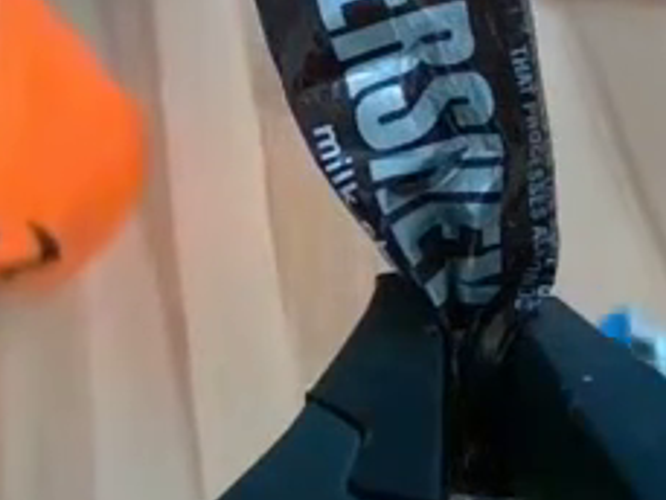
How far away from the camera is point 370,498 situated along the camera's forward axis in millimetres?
63

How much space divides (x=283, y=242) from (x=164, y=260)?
0.056 metres

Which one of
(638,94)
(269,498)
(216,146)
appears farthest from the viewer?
(216,146)

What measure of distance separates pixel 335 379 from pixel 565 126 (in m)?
0.285

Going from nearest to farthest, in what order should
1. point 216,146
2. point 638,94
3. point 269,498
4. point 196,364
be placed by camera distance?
1. point 269,498
2. point 638,94
3. point 196,364
4. point 216,146

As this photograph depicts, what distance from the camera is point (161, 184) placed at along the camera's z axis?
42.4cm

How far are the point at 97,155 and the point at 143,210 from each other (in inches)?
1.37

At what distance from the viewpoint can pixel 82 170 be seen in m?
0.394

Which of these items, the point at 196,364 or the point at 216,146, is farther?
the point at 216,146

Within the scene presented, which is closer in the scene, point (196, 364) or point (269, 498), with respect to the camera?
point (269, 498)

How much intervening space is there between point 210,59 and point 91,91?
0.206ft

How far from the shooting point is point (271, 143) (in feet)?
1.333

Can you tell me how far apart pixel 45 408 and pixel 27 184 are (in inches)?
3.90

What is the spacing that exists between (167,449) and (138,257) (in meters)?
0.086

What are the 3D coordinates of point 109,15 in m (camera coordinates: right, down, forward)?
(-0.111, -0.118, 0.479)

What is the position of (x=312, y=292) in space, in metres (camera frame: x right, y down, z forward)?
(-0.007, 0.016, 0.372)

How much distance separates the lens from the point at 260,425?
36.2cm

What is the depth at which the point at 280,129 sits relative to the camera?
1.336 ft

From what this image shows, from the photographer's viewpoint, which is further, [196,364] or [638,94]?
[196,364]

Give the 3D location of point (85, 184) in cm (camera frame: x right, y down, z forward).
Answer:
(-10.0, -2.8, 39.7)

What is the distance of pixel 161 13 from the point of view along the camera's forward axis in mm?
463

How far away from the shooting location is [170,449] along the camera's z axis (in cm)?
37.6

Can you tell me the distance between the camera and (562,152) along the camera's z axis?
1.133 ft
